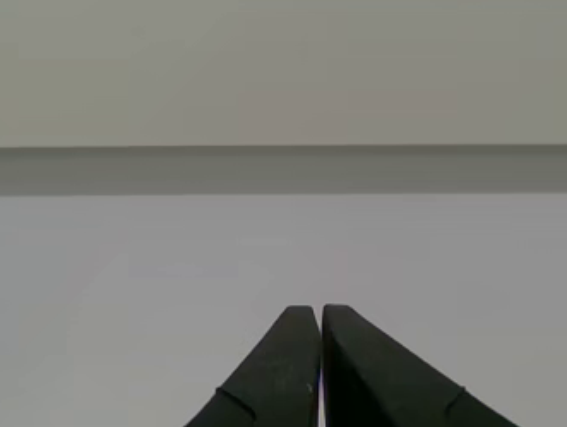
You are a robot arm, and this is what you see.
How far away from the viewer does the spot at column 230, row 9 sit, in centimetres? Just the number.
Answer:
40.5
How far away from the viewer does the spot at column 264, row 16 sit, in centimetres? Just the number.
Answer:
40.7
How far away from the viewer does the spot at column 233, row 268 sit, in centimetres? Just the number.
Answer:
49.8
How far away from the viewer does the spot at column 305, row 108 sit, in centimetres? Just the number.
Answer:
42.4
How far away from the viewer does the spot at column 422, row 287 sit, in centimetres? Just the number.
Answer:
51.2
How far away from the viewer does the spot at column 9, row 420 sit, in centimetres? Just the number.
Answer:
52.1
